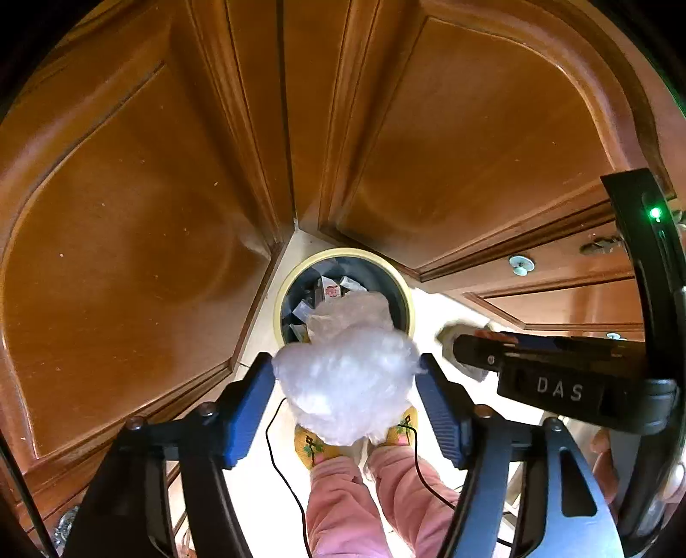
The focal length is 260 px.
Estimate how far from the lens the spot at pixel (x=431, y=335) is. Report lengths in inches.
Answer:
27.0in
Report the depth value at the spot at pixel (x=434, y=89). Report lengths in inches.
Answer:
5.5in
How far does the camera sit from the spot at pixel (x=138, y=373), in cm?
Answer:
16.0cm
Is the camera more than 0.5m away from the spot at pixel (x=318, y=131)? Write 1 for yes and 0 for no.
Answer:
0
